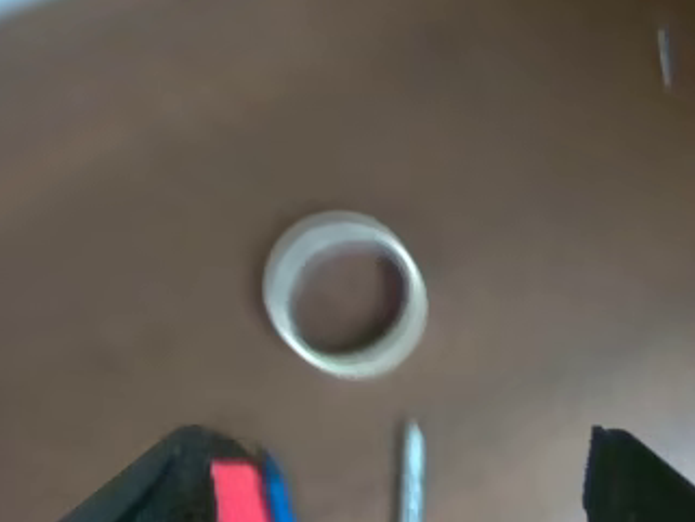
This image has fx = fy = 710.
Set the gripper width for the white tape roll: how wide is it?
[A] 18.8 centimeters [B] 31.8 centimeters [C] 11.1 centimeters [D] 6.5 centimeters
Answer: C
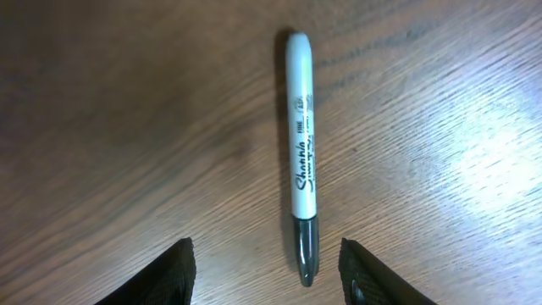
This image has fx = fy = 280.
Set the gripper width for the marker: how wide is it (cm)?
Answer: 1.2 centimeters
